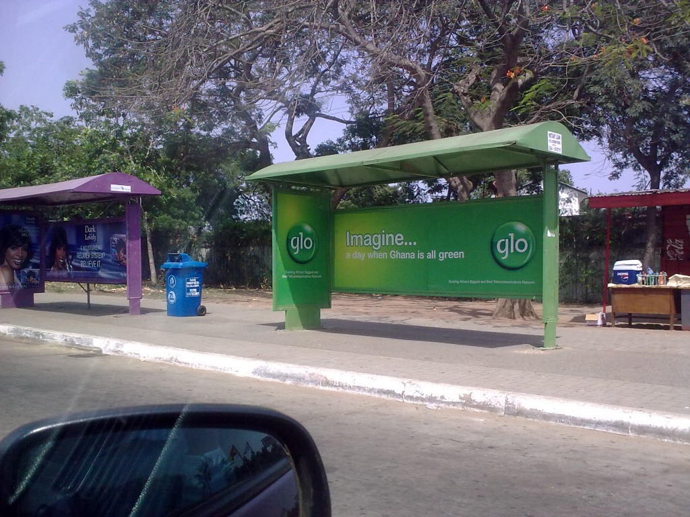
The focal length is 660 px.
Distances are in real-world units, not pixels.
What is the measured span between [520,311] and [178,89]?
923cm

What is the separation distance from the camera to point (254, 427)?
86.8 inches

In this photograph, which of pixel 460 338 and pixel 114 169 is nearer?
pixel 460 338

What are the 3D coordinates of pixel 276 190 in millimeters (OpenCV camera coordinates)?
(-1263, -1263, 12266)

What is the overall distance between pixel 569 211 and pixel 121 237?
41.4ft

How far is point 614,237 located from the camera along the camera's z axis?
18.8 meters

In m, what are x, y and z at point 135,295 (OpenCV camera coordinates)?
(-4.74, 0.83, 14.99)

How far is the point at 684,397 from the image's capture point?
22.7ft

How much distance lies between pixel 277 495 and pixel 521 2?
42.5ft

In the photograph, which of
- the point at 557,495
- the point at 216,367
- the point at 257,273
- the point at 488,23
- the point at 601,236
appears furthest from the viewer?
the point at 257,273

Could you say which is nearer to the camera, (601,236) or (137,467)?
(137,467)

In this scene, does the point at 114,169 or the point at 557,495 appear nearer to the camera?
the point at 557,495

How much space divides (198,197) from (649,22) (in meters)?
17.8

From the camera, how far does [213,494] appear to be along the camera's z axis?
194 cm

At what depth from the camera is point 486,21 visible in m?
14.7

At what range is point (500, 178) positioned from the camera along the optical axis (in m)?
14.0

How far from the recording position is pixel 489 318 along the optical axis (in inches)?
594

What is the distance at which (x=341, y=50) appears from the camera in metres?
15.5

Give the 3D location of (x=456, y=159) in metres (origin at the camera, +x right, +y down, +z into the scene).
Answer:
(1.81, -1.60, 10.79)

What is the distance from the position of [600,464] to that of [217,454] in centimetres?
413

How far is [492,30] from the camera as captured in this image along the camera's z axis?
1479 cm

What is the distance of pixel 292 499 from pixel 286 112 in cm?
1669

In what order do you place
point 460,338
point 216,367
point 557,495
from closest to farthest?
1. point 557,495
2. point 216,367
3. point 460,338
